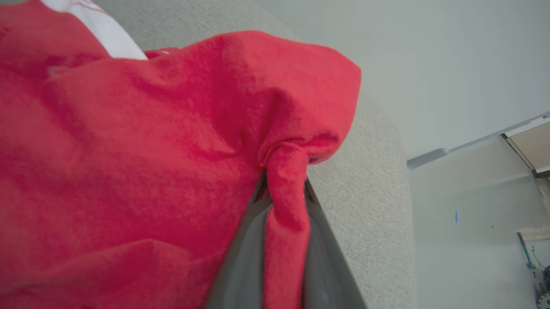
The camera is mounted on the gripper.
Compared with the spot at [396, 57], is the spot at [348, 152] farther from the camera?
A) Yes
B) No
B)
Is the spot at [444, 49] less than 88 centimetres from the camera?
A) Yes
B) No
A)
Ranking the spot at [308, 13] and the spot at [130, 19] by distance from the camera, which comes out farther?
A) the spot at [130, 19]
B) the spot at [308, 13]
B)
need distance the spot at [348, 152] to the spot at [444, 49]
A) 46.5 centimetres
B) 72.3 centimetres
A)
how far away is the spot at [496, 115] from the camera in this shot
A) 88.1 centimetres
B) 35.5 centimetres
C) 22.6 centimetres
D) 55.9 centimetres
D)
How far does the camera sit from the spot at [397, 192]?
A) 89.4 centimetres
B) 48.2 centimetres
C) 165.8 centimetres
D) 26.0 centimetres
D)
